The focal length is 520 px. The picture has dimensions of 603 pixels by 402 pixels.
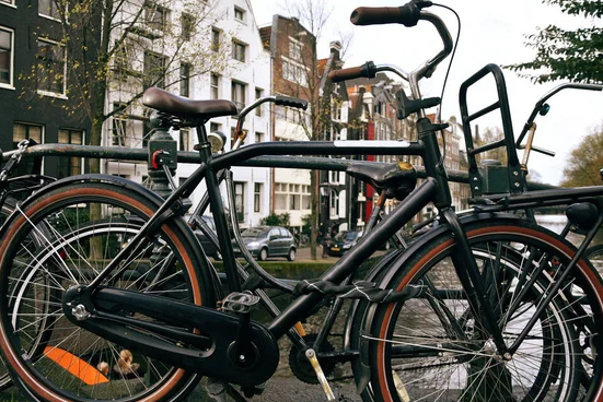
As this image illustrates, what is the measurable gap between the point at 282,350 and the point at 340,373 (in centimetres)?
29

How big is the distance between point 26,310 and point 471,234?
1.73 metres

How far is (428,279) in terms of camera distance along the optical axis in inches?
76.0

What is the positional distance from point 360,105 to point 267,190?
15.0 meters

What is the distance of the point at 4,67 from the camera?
17592mm

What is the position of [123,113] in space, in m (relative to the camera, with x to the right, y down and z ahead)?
(-5.68, -2.80, 16.53)

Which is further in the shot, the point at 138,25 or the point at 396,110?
the point at 138,25

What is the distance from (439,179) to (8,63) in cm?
1951

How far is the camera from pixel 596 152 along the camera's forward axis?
45.7 m

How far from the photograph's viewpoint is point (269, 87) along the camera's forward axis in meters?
30.6

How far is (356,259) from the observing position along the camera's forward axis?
1.83 m

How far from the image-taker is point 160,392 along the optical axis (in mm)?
1889

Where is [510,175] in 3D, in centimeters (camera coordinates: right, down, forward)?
(75, -9, 186)

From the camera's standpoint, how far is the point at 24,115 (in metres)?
18.0

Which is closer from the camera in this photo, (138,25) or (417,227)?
(417,227)

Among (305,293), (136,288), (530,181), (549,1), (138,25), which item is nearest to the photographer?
(305,293)

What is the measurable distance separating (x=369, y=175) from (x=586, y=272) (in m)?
0.84

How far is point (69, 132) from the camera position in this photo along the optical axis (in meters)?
19.6

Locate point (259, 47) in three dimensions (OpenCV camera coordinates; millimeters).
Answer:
(-2449, -9060, 30654)

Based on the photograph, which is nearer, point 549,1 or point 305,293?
point 305,293

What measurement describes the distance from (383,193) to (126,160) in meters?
1.20

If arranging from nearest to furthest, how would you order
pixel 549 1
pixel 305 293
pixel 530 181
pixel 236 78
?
pixel 305 293
pixel 530 181
pixel 549 1
pixel 236 78

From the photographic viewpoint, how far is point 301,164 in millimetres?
2312
